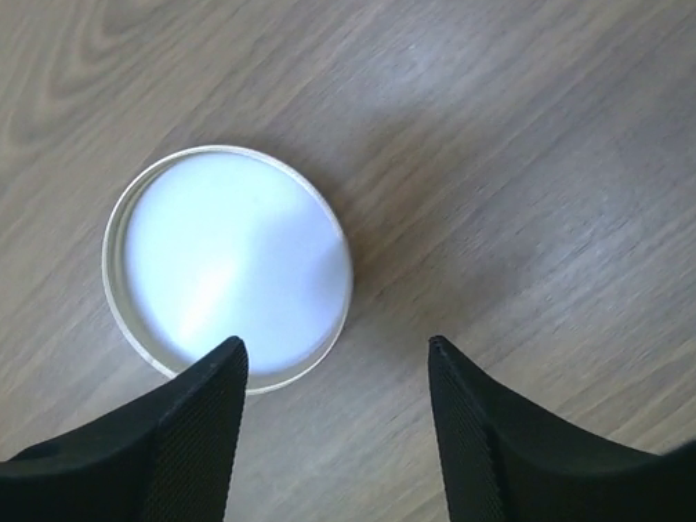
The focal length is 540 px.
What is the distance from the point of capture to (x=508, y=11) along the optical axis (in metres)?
0.165

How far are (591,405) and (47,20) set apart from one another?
0.746ft

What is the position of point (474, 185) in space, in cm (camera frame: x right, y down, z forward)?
(4.1, -2.4, 17.7)

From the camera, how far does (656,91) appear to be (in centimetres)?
16.5

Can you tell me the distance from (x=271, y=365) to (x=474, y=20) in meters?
0.133

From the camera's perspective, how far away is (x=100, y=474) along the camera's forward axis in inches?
2.60

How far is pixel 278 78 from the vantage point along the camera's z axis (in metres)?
0.177

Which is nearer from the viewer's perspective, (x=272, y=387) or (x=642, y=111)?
(x=642, y=111)

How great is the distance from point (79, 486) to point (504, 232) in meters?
0.149

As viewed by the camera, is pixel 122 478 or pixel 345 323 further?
pixel 345 323

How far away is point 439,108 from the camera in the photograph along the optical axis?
0.173 meters

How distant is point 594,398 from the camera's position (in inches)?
7.42

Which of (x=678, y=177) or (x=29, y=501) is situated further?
(x=678, y=177)

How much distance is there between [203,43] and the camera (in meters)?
0.177

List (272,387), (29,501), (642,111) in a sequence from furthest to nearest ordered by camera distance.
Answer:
(272,387), (642,111), (29,501)

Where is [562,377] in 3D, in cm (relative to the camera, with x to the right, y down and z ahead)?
(7.6, 4.1, 18.8)

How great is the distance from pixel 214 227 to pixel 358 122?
0.197 feet

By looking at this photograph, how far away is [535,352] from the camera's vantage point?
7.38 inches

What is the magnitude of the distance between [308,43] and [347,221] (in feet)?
0.190

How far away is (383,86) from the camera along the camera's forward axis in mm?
174

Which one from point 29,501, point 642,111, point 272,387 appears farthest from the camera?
point 272,387

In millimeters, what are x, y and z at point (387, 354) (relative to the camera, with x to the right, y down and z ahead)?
(14, 33, 193)

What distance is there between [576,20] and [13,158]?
193 mm
